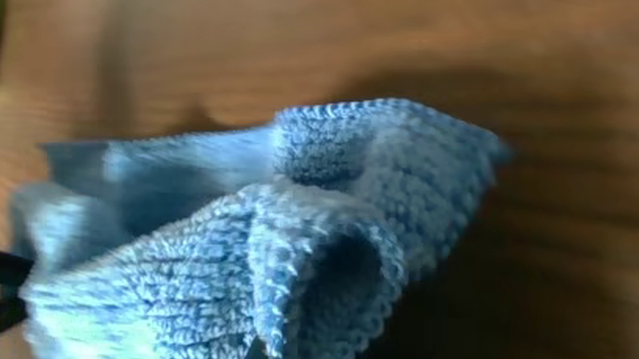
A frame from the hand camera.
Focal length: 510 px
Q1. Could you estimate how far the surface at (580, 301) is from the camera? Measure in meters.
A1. I'd estimate 0.088 m.

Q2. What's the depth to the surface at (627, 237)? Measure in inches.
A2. Close to 3.3 in.

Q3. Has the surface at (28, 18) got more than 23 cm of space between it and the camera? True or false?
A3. true

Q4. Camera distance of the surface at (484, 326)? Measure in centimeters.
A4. Roughly 10.0 cm from the viewpoint.

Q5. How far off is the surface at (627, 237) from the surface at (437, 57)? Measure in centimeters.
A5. 5.1 cm

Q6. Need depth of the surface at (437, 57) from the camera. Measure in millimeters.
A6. Looks like 111 mm.

